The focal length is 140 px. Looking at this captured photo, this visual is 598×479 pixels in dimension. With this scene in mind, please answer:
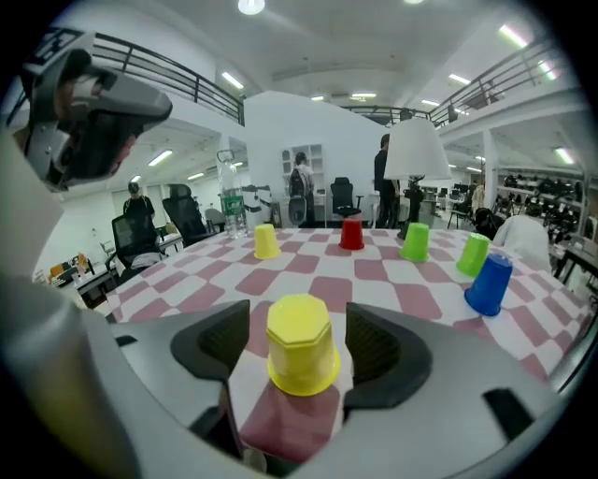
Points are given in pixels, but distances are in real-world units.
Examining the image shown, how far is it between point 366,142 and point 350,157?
524mm

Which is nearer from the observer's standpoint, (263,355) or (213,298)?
(263,355)

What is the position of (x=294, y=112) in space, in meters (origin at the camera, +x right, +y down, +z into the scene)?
(-0.021, -2.889, 2.727)

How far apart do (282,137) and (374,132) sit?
213.3 cm

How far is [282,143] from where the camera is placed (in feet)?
9.94

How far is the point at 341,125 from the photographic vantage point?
262.8 centimetres

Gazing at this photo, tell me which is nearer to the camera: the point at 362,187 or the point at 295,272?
the point at 295,272

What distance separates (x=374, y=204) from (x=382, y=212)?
0.78m

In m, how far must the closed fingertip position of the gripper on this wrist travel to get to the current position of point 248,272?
0.22

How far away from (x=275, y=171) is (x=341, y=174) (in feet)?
5.17

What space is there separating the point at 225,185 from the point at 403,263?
23.68 inches

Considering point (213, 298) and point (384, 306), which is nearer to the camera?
point (384, 306)

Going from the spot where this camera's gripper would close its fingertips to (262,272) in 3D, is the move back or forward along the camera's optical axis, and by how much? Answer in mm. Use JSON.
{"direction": "forward", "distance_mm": 189}

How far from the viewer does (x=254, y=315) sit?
18.3 centimetres

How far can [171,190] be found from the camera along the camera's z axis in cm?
108.6

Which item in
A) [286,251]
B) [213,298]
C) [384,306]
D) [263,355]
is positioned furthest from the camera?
[286,251]

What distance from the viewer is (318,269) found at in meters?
0.29

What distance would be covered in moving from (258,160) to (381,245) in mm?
3744

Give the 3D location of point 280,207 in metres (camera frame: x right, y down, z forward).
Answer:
(-0.331, -0.615, 3.078)

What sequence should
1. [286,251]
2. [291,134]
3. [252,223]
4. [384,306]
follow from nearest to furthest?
[384,306] < [286,251] < [252,223] < [291,134]

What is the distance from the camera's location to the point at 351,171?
291.0 centimetres

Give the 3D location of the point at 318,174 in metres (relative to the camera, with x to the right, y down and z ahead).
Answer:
(0.505, -1.362, 3.015)

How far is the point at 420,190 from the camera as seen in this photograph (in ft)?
1.13

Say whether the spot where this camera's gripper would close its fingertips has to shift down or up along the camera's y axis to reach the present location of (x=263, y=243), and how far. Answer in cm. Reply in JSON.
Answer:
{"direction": "up", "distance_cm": 3.1}

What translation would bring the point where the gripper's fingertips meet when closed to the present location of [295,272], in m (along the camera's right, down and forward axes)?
(0.007, 0.025, 0.179)

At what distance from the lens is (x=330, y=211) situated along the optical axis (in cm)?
326.3

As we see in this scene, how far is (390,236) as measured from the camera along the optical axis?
43.8 centimetres
